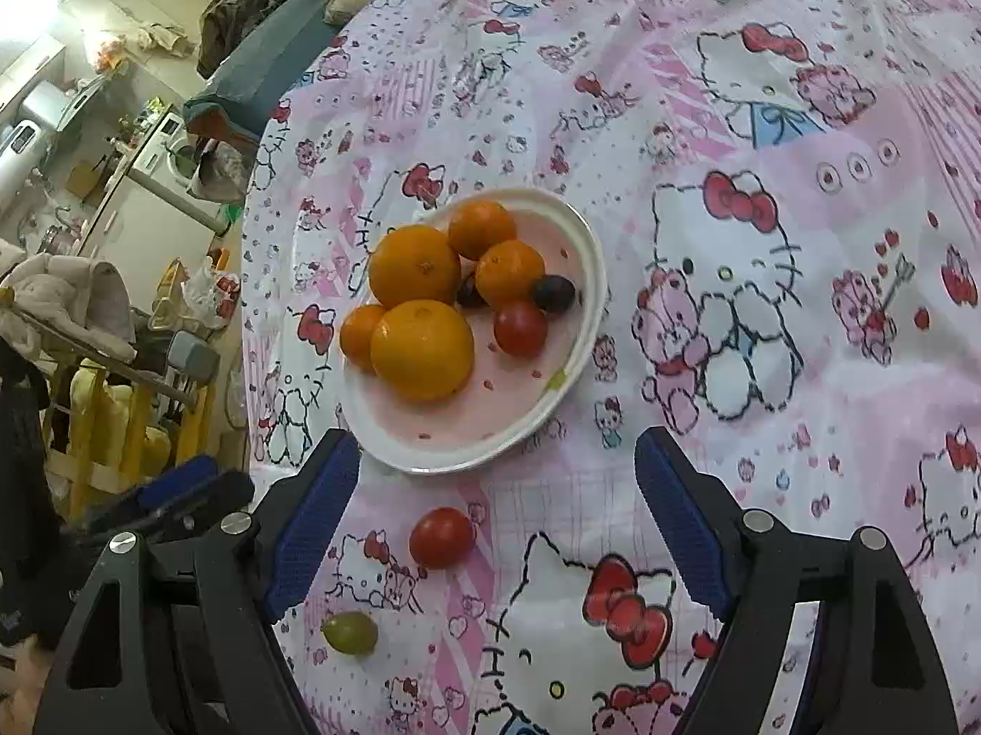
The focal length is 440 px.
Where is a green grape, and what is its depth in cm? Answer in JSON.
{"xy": [349, 633], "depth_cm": 20.0}
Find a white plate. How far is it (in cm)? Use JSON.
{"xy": [436, 458], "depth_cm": 22.6}
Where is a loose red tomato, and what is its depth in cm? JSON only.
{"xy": [441, 538], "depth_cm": 21.0}
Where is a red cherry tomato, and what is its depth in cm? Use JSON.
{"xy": [519, 328], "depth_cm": 23.9}
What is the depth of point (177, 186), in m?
2.033
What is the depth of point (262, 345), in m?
0.440
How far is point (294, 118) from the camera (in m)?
0.466
